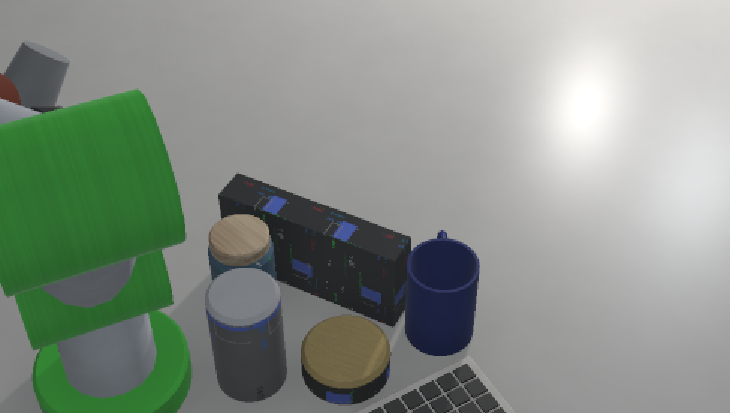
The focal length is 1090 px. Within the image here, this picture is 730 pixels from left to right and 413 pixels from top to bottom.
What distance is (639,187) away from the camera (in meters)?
1.232

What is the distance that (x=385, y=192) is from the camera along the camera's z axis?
122.8 centimetres

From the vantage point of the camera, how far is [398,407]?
1.007 meters

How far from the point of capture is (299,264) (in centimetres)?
109.8

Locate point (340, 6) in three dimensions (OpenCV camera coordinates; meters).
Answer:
(-0.034, -0.271, 1.480)

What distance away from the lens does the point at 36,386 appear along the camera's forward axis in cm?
100.6

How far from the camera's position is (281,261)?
3.641 ft

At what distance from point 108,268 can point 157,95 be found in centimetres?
59.3

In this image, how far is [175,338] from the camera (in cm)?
104.2

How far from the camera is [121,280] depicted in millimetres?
867

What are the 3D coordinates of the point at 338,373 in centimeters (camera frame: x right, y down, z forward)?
(-2.4, 15.3, 101.2)

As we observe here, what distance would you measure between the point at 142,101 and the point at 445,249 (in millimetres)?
423

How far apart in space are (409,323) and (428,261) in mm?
64
